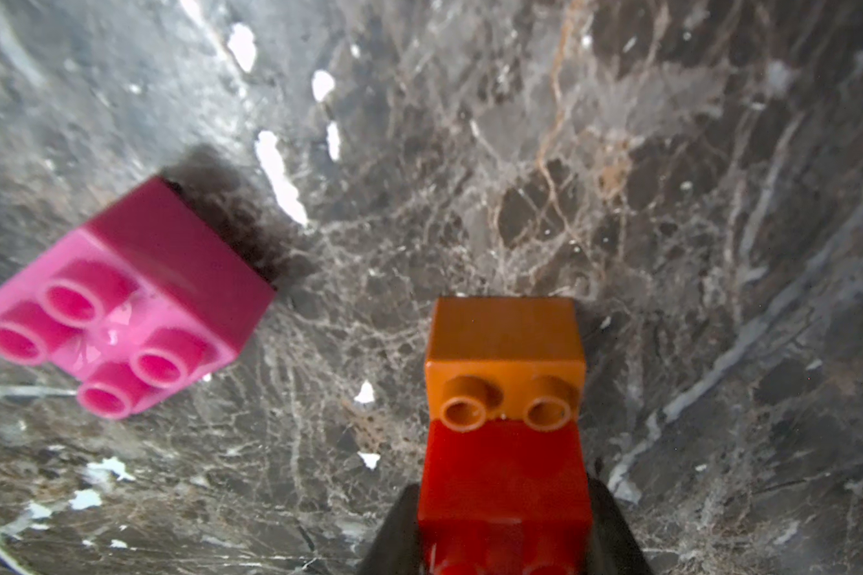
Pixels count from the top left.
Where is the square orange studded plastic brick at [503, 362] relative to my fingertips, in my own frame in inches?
right 0.0, up 1.3, forward 0.2
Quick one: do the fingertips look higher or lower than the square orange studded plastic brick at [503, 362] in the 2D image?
lower
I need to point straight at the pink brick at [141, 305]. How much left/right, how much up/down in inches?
left 2.5, up 1.8
